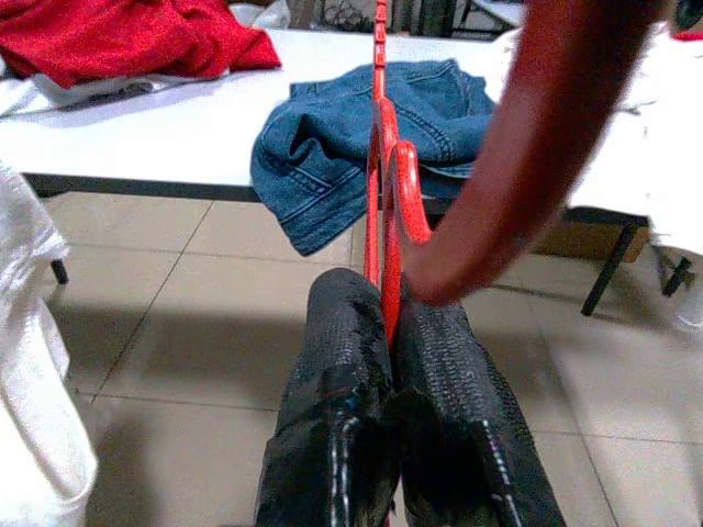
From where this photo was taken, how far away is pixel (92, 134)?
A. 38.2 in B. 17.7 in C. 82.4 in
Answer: B
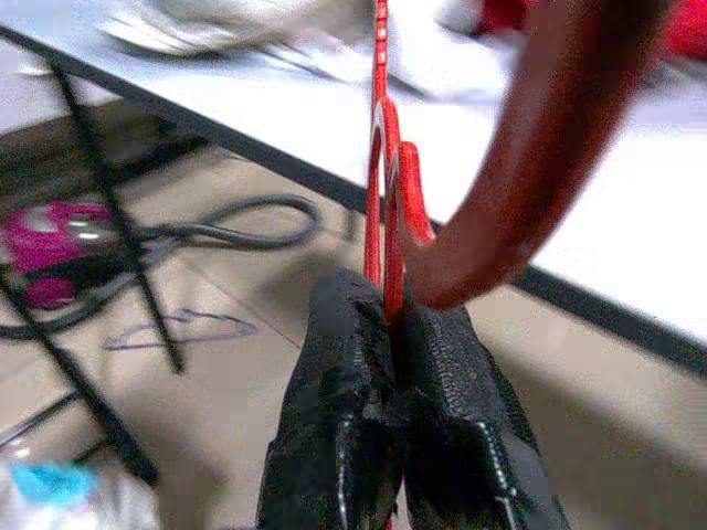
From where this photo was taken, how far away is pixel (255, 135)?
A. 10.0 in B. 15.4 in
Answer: A
